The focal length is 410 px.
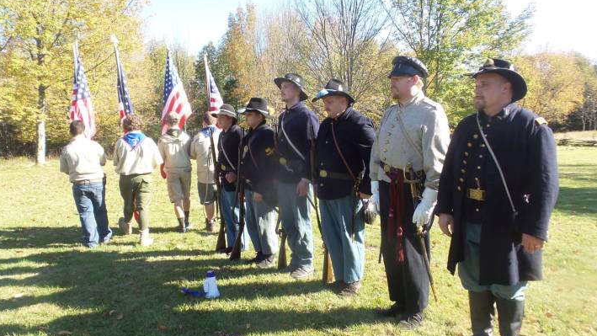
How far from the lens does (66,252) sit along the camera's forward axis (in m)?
7.05

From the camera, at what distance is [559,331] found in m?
4.01

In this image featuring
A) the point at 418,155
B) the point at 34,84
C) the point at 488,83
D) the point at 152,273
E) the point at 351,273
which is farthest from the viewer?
the point at 34,84

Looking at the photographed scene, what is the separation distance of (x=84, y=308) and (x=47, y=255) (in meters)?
2.76

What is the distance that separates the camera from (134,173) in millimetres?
7252

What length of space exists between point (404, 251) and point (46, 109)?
26.4 metres

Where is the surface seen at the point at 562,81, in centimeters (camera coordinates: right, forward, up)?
(2993, 4706, 981)

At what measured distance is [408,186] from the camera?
378 cm

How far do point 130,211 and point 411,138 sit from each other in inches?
233

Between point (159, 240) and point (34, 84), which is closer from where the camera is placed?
point (159, 240)

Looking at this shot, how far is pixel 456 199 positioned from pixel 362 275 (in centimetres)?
211

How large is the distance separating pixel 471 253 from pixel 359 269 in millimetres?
1802

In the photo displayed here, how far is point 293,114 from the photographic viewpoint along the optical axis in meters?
5.28

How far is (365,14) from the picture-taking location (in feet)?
54.4

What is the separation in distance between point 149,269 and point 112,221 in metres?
4.32

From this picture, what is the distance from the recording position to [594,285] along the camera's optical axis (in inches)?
212

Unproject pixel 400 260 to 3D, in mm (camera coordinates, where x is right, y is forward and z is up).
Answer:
(937, 3786, -853)

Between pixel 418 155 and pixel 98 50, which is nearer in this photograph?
pixel 418 155

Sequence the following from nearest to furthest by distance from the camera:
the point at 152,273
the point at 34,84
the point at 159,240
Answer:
1. the point at 152,273
2. the point at 159,240
3. the point at 34,84

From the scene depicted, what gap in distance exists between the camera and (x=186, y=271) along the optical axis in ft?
19.4

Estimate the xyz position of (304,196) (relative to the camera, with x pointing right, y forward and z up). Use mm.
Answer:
(78, 5444, -380)

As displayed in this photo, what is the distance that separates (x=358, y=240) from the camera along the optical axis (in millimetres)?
4765

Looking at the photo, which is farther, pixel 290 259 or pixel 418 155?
pixel 290 259
